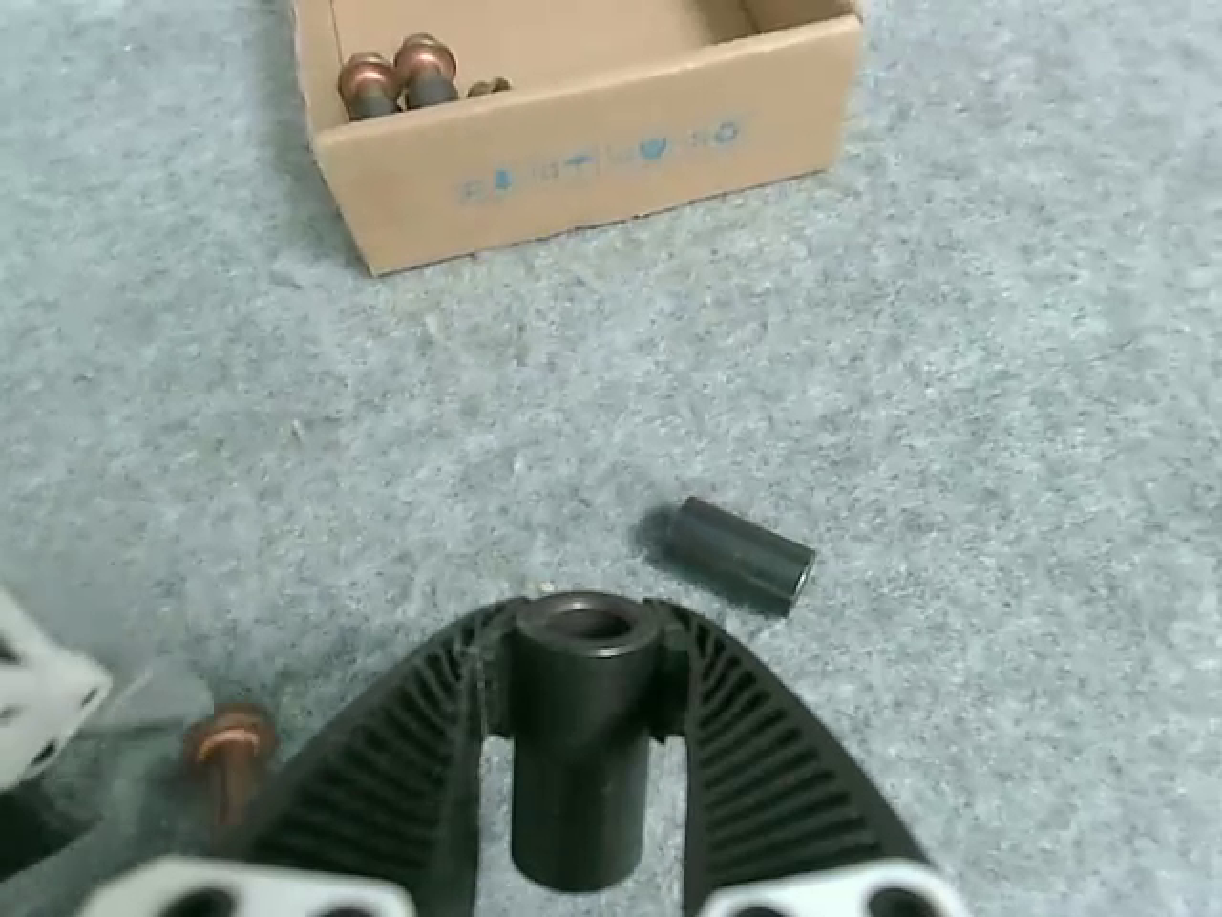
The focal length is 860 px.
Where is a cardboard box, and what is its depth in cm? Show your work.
Pixel: (646, 106)
Edges: (312, 136), (839, 136)
Span in the image = 839 - 312 = 527 px
True span ~ 15.3 cm
Depth = focal length * true span / span in the image = 860 * 15.3 / 527 = 25.0 cm
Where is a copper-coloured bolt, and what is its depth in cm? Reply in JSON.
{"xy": [231, 746], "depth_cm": 18.8}
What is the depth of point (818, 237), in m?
0.265
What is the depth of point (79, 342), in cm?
25.8
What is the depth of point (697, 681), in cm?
10.8
